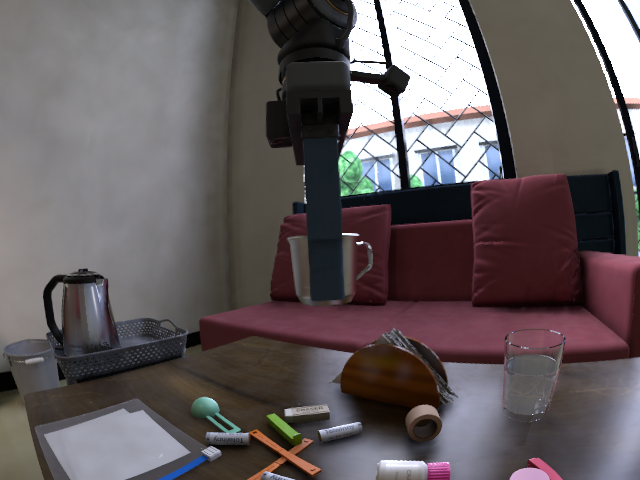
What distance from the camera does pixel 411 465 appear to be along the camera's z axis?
0.637ft

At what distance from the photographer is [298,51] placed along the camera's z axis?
0.755ft

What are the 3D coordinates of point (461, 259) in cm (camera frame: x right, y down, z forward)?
(62.0, 8.5, 122.7)

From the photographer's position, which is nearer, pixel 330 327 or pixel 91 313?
pixel 91 313

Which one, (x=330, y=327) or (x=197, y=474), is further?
(x=330, y=327)

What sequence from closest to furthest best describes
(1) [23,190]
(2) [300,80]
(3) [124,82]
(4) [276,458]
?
(2) [300,80] → (4) [276,458] → (1) [23,190] → (3) [124,82]

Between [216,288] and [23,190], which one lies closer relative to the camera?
[23,190]

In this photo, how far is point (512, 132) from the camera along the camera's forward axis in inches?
51.13

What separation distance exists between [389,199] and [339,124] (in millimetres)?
1429

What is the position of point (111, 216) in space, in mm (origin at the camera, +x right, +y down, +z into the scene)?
(-1215, -137, 1473)

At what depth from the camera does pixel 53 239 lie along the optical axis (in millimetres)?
1152

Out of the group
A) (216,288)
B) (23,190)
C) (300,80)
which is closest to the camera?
(300,80)

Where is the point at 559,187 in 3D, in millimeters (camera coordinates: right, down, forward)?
(939, -206, 916)

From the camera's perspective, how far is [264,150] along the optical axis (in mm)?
2121

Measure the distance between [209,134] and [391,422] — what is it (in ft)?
7.618

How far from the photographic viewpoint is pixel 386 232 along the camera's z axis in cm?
133.6

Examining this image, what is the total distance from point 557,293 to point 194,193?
2179mm

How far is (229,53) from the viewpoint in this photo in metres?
2.318

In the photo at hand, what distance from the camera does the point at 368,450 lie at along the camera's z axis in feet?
0.859

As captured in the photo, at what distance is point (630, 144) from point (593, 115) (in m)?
0.270

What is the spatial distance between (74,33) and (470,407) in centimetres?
238.5

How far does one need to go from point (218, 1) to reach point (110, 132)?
1788 mm

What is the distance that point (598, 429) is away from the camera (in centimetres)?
18.1
